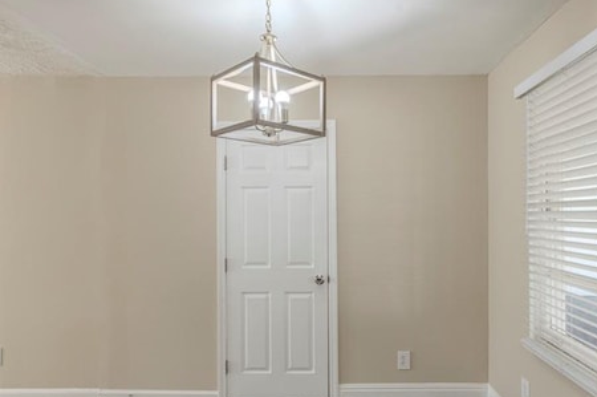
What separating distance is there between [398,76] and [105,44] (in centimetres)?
202

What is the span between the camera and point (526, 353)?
222cm

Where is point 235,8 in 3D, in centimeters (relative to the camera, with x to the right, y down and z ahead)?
(-32, -99, 220)

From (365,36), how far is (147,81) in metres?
1.78

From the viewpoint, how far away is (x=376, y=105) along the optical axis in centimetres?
307

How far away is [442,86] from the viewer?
3.02 metres

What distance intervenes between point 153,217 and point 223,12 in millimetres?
1654

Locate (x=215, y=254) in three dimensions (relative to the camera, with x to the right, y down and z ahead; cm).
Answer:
(-63, 44, 312)

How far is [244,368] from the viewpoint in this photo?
3036 millimetres

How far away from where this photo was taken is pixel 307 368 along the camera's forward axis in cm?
298

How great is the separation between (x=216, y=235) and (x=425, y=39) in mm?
2022

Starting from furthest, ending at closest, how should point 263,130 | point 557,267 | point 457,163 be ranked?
point 457,163 > point 557,267 > point 263,130

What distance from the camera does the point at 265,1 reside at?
2.12m

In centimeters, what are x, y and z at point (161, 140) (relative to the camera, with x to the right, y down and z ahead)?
(-105, -44, 325)

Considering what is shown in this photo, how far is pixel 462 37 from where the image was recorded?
2430 mm

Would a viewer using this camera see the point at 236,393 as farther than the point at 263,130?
Yes

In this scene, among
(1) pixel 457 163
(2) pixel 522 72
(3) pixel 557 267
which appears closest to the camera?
(3) pixel 557 267

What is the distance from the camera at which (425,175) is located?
9.80 feet

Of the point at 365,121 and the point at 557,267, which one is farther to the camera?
the point at 365,121

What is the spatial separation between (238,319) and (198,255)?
1.91 ft

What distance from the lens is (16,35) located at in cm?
267

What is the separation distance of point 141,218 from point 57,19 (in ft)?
4.57

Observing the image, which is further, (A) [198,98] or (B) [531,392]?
(A) [198,98]
